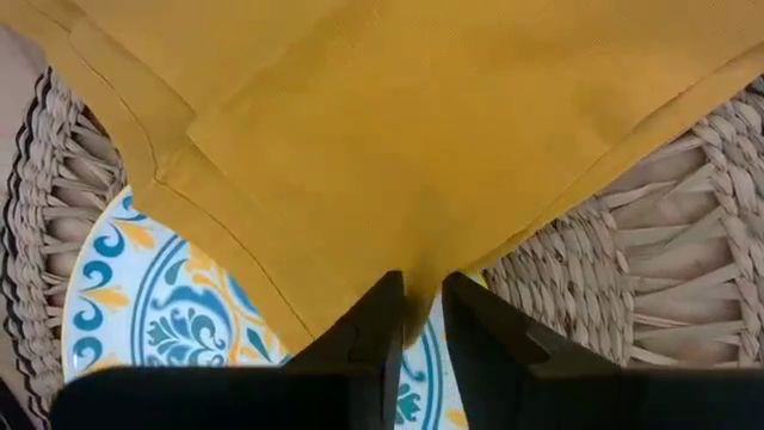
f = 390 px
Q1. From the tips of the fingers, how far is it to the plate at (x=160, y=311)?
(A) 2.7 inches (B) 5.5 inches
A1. B

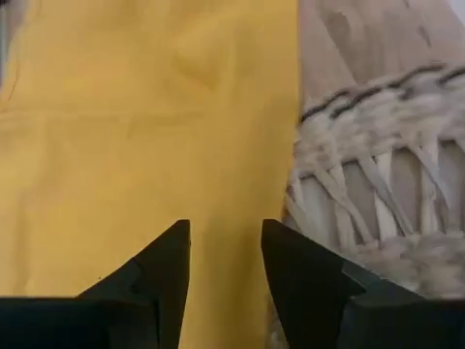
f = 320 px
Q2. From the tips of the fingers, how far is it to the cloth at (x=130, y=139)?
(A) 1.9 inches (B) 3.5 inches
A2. B

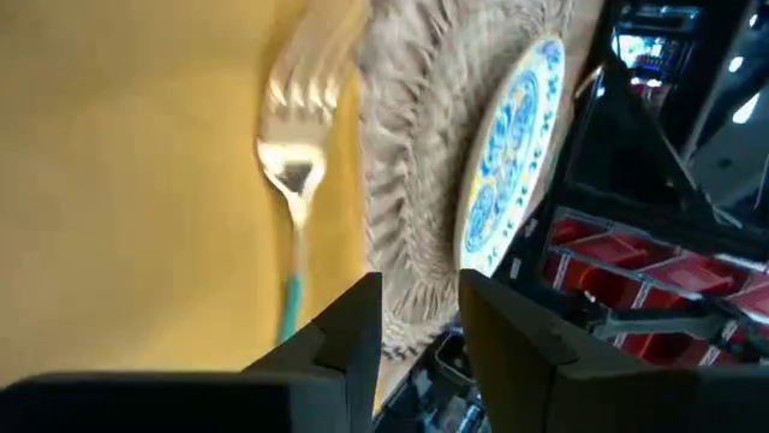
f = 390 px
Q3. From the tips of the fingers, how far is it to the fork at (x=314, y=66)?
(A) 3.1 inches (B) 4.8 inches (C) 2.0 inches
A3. A

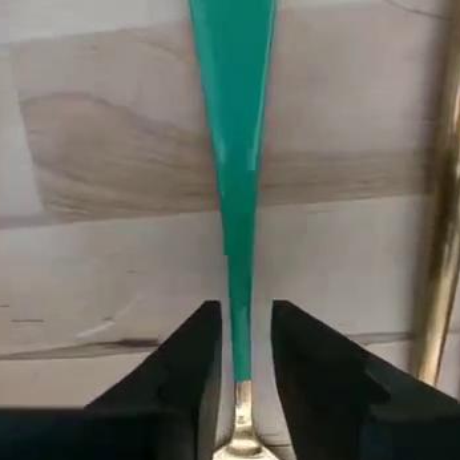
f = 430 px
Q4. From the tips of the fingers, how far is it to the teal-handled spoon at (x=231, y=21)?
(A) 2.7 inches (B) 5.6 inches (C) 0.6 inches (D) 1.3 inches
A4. A

